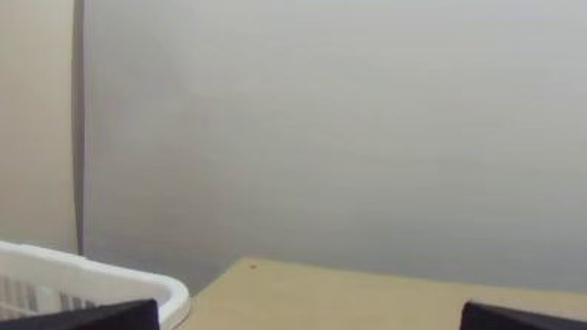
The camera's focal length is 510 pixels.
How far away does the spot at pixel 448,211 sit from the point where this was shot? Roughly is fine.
Around 654 millimeters.

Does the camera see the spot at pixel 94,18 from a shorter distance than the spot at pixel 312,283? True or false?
False.

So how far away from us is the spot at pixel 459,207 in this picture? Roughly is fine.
Around 649 millimeters.

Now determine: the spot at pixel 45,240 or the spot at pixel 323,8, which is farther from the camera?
The spot at pixel 45,240.

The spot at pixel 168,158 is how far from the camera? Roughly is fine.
Around 778 millimeters.

